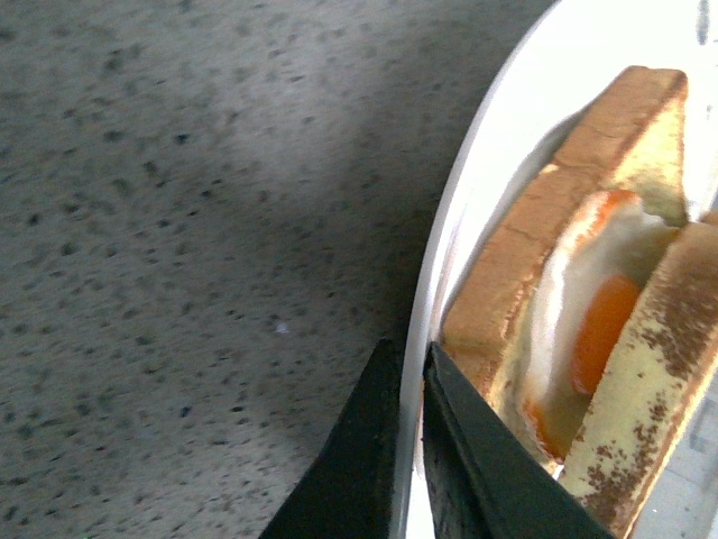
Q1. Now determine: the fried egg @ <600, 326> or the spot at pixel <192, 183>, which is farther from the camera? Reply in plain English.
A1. It's the fried egg @ <600, 326>.

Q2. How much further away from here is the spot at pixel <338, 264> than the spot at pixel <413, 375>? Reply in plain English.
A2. About 0.021 m further away.

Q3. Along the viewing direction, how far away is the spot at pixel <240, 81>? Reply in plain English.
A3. That's 0.083 m.

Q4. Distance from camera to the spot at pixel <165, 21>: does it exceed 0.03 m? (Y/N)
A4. Y.

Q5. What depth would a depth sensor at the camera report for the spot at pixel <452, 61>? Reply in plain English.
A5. Roughly 0.117 m from the viewpoint.

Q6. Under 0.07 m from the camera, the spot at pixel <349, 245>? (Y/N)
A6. N.

